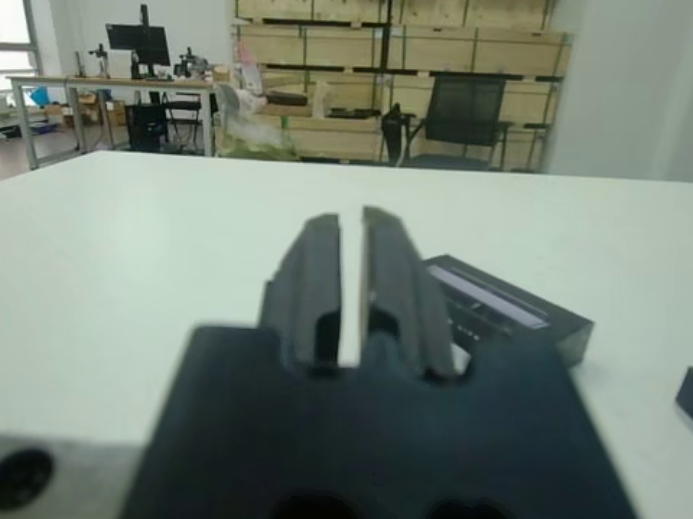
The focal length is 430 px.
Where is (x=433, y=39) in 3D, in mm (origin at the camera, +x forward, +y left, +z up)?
(2662, -547, 1381)

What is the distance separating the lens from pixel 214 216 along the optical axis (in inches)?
17.41

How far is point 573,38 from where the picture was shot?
7.867 ft

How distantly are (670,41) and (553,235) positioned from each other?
8.662 ft

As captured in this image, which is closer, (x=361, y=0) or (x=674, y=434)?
(x=674, y=434)

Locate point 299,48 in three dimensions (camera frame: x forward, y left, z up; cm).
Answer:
(284.2, 31.4, 141.6)

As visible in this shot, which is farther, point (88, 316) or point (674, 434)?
point (88, 316)

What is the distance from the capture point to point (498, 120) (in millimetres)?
2433

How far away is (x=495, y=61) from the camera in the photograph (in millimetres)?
2626

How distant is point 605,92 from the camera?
2408 mm

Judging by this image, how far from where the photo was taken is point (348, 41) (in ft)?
9.138

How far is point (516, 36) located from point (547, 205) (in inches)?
99.36

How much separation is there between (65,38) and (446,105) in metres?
3.369

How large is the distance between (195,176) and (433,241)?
367 millimetres

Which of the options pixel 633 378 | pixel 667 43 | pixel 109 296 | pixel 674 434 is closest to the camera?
pixel 674 434

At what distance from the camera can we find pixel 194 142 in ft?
11.726

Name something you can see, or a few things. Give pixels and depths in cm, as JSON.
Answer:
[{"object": "lid", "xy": [506, 315], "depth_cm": 22.5}]

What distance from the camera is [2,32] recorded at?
3848 millimetres
